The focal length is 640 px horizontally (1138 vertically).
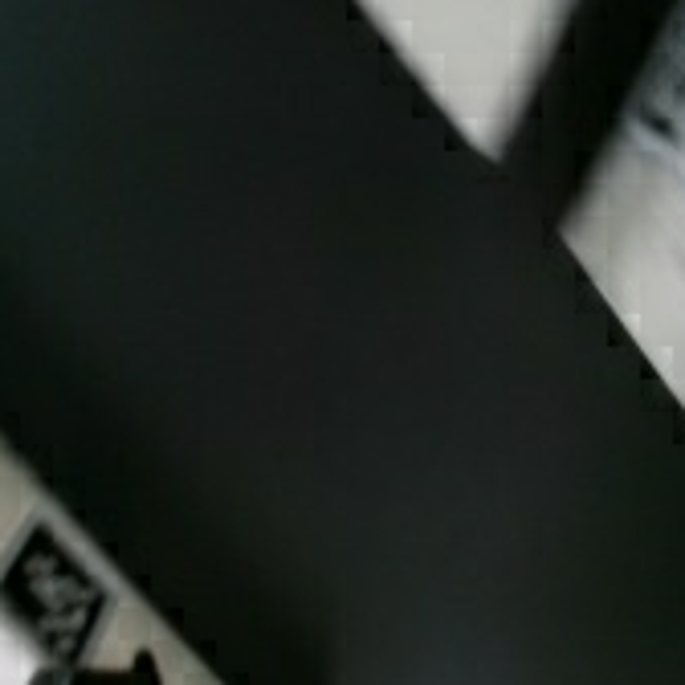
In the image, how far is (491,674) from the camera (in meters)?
0.17

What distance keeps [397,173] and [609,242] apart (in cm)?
4.9

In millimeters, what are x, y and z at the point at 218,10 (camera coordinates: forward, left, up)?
(145, 27, 41)

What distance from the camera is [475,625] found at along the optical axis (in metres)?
0.17

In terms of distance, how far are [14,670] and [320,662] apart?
7.1 cm

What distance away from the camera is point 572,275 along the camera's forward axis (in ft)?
0.50

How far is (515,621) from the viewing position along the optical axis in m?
0.17

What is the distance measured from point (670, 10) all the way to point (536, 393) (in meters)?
0.06

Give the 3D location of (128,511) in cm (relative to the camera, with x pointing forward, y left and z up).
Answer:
(16.7, 5.4, -2.4)

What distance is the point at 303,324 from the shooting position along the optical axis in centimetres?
15.7

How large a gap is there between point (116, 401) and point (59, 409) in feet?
0.05

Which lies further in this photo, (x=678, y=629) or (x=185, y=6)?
(x=678, y=629)

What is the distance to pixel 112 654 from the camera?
159 mm

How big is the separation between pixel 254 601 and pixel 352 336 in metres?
0.05

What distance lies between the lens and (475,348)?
0.16m

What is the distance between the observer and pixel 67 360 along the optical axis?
0.527 ft

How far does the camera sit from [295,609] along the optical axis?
17.0 centimetres

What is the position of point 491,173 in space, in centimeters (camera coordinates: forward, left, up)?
(15.0, -3.5, 2.2)

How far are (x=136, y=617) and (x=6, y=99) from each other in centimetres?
7.5
